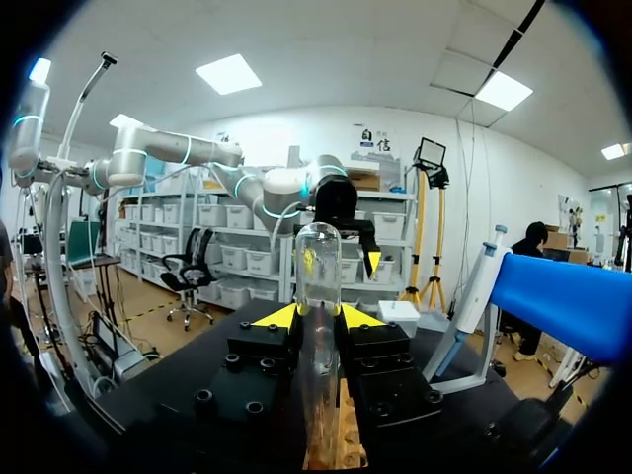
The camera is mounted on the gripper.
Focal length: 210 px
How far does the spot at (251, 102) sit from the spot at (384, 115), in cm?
176.7
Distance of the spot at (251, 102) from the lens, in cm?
231.6
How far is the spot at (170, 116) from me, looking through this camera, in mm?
2335
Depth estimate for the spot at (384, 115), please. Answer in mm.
2270
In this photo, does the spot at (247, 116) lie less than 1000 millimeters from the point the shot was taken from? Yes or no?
no
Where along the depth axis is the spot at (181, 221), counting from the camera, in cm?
211.2
